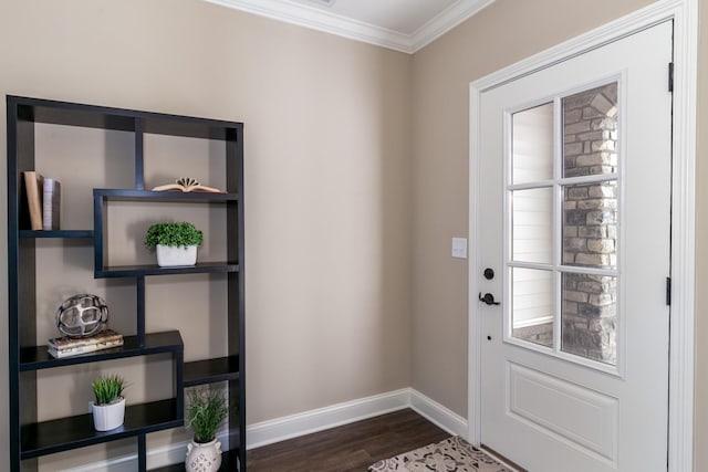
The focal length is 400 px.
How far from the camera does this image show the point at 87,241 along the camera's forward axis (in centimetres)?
197

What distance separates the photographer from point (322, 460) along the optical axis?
2.23 metres

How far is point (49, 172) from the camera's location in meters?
1.88

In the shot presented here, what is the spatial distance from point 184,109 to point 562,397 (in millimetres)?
2408

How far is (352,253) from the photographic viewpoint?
268cm

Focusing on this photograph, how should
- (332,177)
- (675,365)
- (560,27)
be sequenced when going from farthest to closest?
(332,177) → (560,27) → (675,365)

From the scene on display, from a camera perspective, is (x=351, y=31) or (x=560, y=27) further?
(x=351, y=31)

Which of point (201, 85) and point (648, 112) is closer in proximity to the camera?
point (648, 112)

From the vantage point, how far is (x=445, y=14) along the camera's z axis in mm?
2465

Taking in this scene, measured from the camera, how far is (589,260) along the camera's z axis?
176 cm

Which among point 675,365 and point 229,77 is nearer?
point 675,365

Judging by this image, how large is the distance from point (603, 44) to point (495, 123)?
0.62 metres

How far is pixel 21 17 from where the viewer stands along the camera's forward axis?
6.00ft

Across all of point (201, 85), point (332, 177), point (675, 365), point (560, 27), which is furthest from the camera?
point (332, 177)

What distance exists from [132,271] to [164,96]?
964 millimetres

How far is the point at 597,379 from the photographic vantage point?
1.72 metres

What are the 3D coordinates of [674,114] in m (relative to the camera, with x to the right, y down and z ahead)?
(1.18, -0.45, 1.46)

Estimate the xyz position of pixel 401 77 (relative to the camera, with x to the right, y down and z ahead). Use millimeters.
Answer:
(335, -1128, 2838)

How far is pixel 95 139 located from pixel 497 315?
228 cm

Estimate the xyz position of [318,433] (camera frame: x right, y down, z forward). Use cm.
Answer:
(-23, 125, 252)

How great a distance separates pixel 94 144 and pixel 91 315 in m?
0.83

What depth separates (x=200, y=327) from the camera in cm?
220

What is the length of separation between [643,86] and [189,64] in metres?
2.15
